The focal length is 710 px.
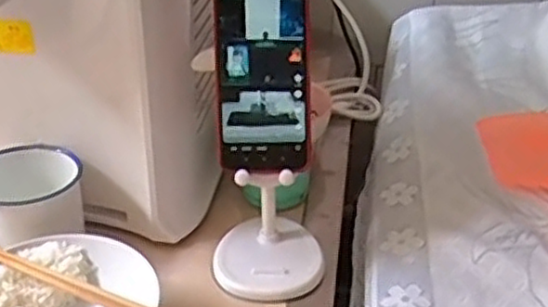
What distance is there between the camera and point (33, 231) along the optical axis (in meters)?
0.600

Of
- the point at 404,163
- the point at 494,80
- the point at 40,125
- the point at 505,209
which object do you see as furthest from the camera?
the point at 494,80

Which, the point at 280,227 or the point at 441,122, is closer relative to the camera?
the point at 280,227

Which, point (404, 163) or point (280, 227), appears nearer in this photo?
point (280, 227)

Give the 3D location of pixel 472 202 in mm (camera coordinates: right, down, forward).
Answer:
(197, 49, 714)

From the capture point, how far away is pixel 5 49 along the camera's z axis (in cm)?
59.8

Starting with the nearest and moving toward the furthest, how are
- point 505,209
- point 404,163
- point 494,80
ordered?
point 505,209 < point 404,163 < point 494,80

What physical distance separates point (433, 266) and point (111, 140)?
308 millimetres

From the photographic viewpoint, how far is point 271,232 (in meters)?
0.663

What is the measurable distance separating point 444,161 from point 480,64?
219 millimetres

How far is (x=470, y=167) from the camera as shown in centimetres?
77.0

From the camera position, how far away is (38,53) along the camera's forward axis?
59.6cm

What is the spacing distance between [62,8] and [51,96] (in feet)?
0.293

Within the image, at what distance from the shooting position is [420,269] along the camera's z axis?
2.097 ft

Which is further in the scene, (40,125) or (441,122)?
(441,122)

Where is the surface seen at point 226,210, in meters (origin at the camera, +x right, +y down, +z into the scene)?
(-0.047, 0.056, 0.704)

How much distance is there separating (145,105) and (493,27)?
1.906 ft

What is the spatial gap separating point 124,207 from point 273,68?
0.204 m

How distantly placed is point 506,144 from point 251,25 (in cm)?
38.3

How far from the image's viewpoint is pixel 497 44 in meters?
0.963

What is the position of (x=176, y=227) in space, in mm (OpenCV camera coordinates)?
(-92, 69, 666)

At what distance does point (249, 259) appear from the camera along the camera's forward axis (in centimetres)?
64.0

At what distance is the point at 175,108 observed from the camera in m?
0.637
